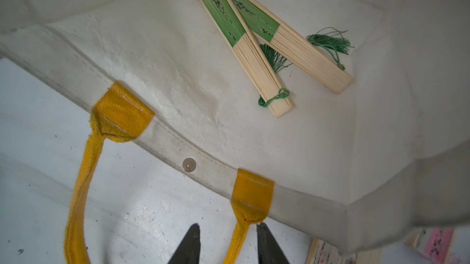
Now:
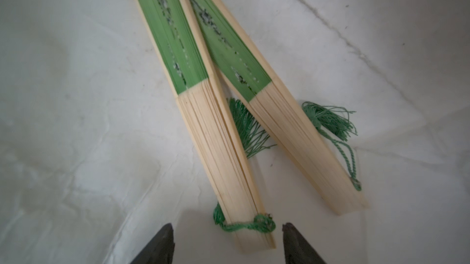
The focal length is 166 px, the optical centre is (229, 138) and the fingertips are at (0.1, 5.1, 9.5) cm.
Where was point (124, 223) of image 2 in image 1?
[218, 105]
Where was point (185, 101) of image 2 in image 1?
[236, 48]
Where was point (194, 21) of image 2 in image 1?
[235, 8]
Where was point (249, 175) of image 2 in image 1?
[274, 75]
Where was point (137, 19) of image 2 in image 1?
[207, 19]
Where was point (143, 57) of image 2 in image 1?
[213, 36]
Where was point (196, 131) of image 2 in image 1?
[244, 61]
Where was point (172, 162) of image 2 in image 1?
[233, 82]
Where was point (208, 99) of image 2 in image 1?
[247, 42]
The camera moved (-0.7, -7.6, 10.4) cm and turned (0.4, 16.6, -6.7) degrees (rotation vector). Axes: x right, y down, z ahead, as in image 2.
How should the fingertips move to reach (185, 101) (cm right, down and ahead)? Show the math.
In image 1: (236, 48)
Lens distortion: small, but non-square pixels can throw off triangulation
Depth by eye ≈ 9.7 cm
Right of the camera ≈ -2.6 cm
Down from the camera ≈ -2.0 cm
From the fingertips = (right, down, depth) − fingertips = (-2.6, -2.0, 9.7) − (0.1, 5.1, 9.5) = (-2.7, -7.1, 0.2) cm
If I closed now, would that point be between the fingertips? no
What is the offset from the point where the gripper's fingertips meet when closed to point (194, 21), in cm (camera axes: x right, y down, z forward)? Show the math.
In image 1: (235, 8)
Lens distortion: small, but non-square pixels can throw off triangulation
Depth by eye ≈ 9.5 cm
Right of the camera ≈ -2.0 cm
Down from the camera ≈ -6.3 cm
From the fingertips = (right, down, depth) − fingertips = (-2.0, -6.3, 9.5) − (0.1, 5.1, 9.5) = (-2.1, -11.4, 0.0) cm
If I closed now, would that point be between the fingertips? no
